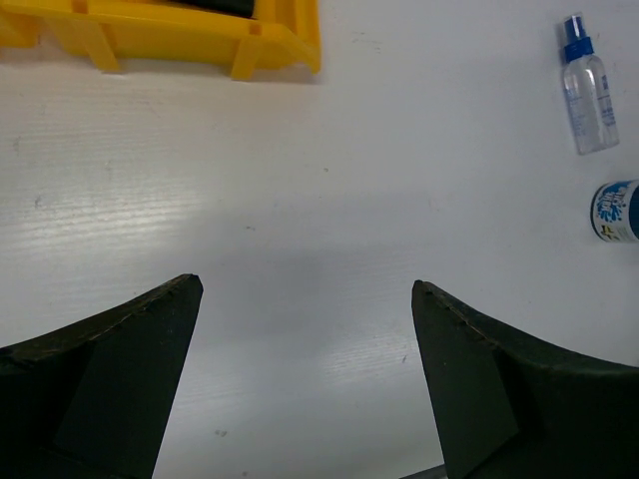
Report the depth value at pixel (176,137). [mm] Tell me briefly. Close to 284 mm.
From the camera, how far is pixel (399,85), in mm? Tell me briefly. That's 335 mm.
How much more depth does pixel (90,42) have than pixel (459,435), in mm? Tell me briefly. It's 123 mm farther away.
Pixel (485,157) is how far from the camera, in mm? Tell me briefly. Depth: 364 mm.
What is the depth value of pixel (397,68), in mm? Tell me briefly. Close to 334 mm.
